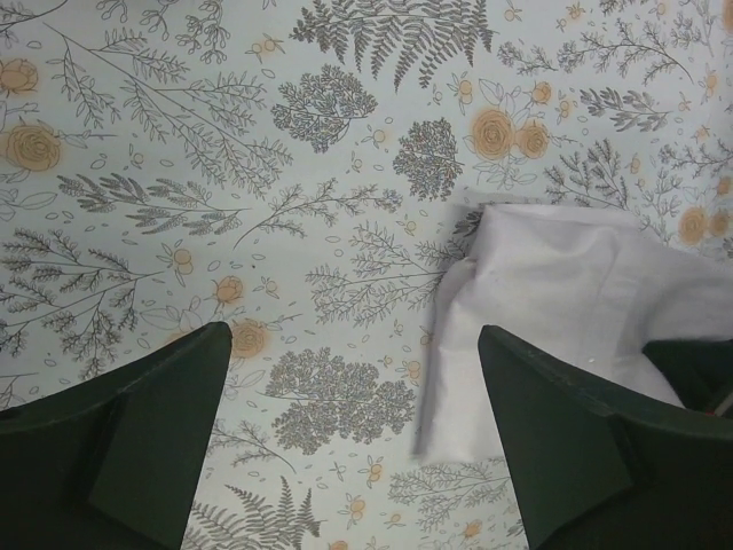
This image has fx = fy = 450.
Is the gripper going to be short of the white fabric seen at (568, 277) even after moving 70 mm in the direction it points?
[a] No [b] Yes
[b] Yes
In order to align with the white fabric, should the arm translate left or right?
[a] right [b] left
[a] right
